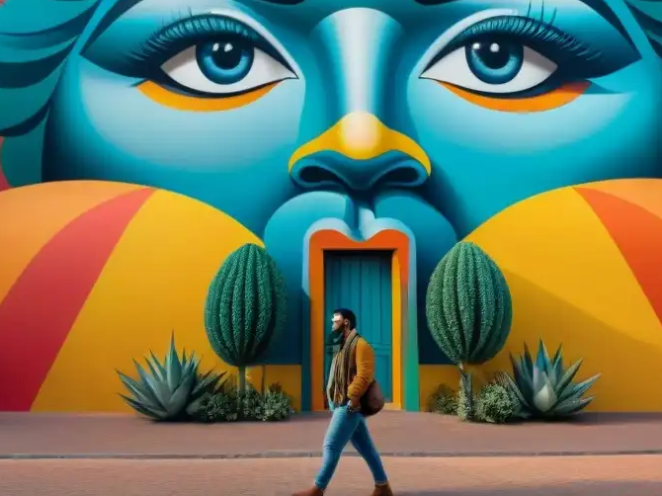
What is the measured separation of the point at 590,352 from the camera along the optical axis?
14985 millimetres

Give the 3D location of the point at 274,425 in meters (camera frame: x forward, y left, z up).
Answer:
(13.33, 0.76, -2.38)

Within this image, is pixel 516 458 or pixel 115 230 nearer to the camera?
pixel 516 458

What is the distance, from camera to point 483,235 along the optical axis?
15126 mm

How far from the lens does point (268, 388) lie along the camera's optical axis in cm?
1467

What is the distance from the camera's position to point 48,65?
15402 mm

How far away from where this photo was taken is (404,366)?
14.8 meters

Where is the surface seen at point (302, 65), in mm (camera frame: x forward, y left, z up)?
(15145, 437, 2827)

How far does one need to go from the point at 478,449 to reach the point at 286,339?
4.60 metres

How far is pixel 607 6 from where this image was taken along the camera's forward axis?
15.2 meters

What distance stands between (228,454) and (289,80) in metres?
6.56

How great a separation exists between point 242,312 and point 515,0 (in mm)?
6447

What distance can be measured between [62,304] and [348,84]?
5.50 metres

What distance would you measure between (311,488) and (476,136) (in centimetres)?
863

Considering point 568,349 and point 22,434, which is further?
point 568,349

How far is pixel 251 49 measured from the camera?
1526 centimetres

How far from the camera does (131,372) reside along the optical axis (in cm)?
1497

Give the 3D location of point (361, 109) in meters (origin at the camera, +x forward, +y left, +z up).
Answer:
(14.94, -0.46, 2.12)

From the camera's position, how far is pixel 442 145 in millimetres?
15170

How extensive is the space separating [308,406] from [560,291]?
13.8 feet

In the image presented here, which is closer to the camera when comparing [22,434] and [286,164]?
[22,434]
